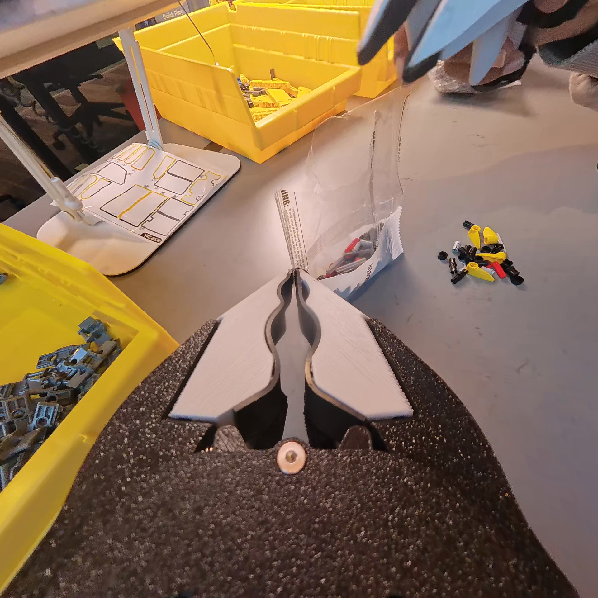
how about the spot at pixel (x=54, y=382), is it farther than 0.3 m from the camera no
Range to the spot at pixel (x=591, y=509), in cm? 13.2
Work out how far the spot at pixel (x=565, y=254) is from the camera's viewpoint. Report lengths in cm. 21.8
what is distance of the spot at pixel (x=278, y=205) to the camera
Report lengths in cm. 29.0
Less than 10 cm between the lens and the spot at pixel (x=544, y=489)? no
